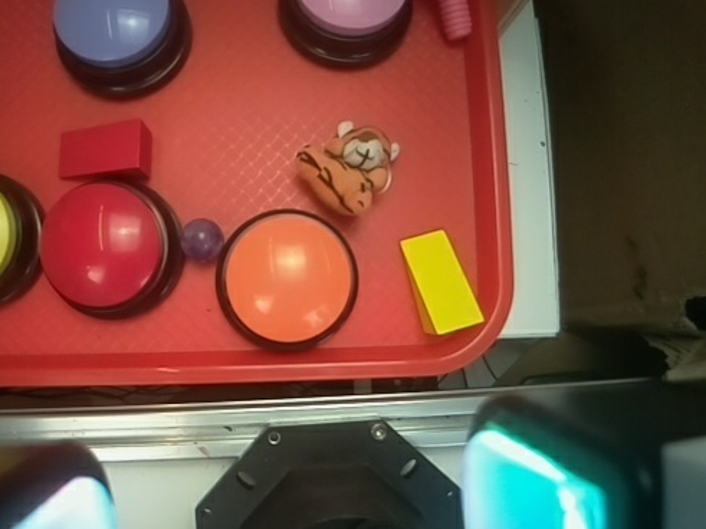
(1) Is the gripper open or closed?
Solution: Open
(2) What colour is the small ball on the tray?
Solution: Purple
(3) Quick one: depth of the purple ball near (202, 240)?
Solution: 10.9 inches.
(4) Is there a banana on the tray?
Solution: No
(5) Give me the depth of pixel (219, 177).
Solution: 11.9 inches.
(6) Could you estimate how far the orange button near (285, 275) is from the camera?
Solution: 10.6 inches.
